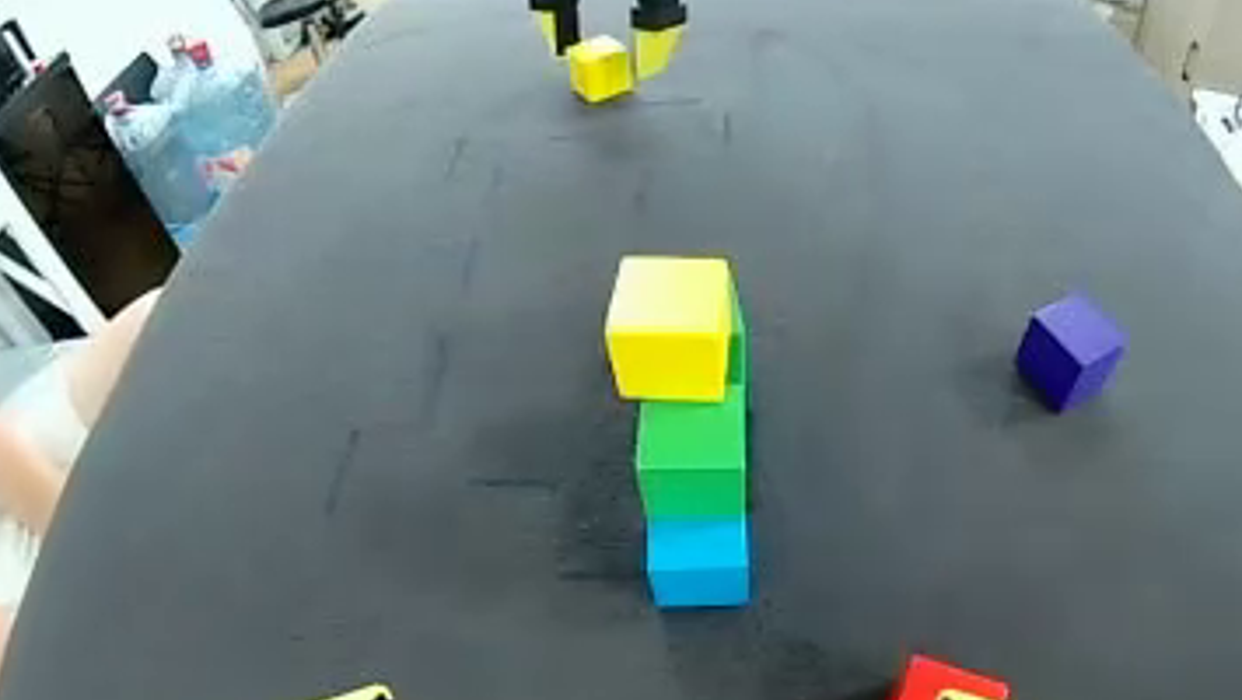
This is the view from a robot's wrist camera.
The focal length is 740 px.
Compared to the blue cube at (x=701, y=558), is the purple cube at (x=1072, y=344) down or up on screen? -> up
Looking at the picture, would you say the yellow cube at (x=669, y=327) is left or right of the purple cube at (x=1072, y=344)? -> left
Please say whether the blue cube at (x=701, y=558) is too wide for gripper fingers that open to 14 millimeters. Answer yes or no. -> Yes
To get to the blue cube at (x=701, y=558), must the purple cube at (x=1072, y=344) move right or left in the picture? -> left
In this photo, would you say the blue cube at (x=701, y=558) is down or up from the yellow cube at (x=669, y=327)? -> down
